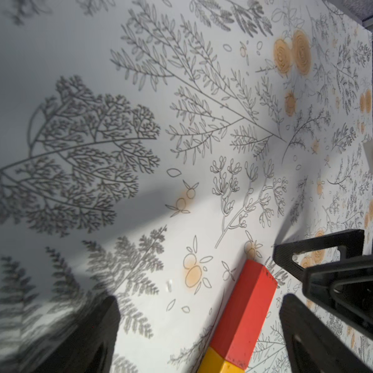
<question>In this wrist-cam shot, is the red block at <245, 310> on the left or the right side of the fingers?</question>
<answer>right</answer>
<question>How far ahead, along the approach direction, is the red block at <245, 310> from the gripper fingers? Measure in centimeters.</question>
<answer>2.8</answer>
